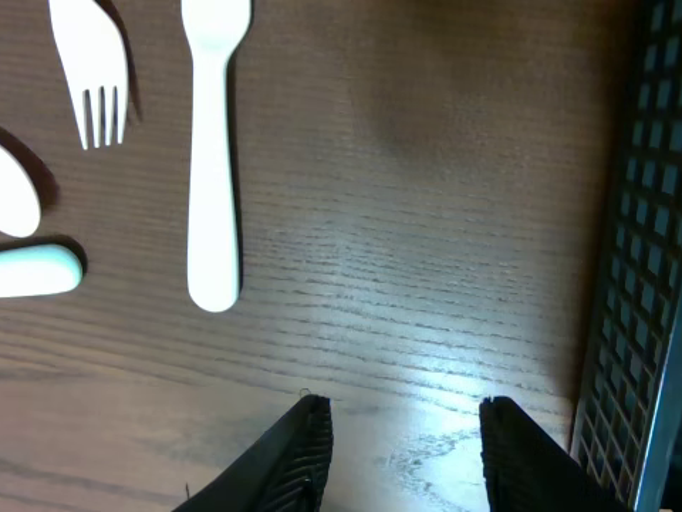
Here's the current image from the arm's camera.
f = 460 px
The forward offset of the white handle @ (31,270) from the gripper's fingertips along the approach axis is 0.105 m.
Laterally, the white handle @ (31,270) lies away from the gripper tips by 0.160 m left.
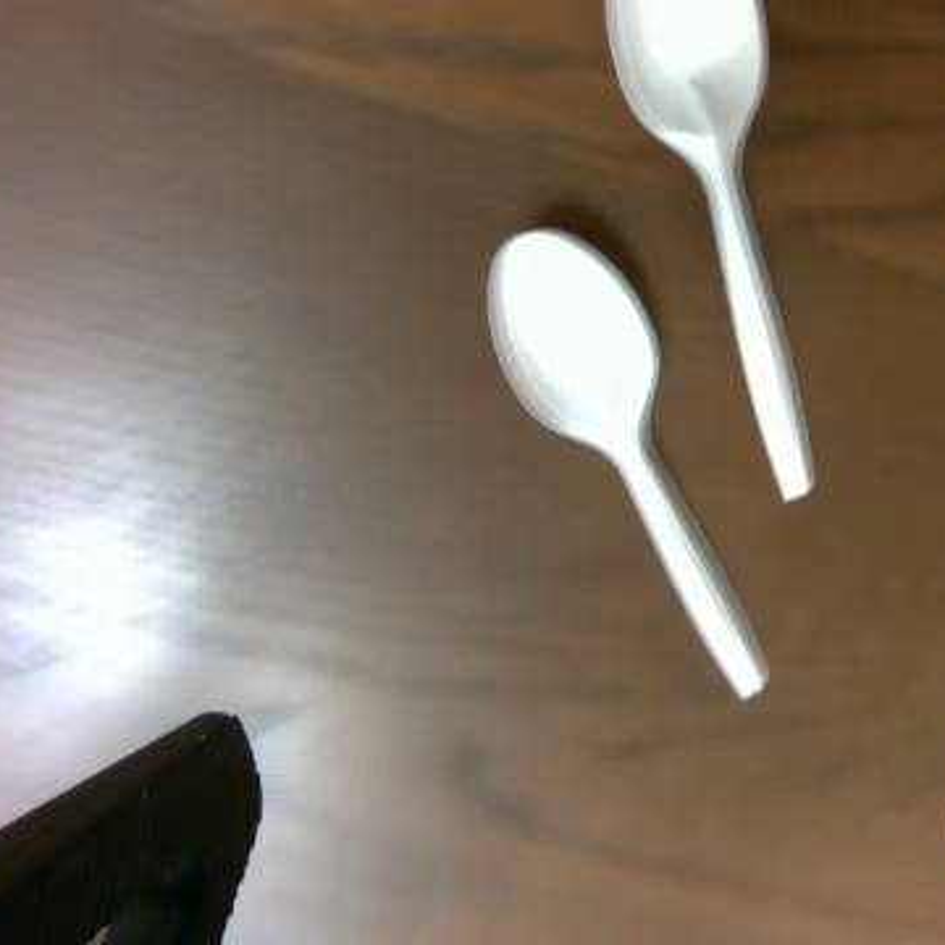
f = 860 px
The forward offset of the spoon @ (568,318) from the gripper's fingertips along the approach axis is 0.153 m.
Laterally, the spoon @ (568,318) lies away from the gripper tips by 0.008 m left.
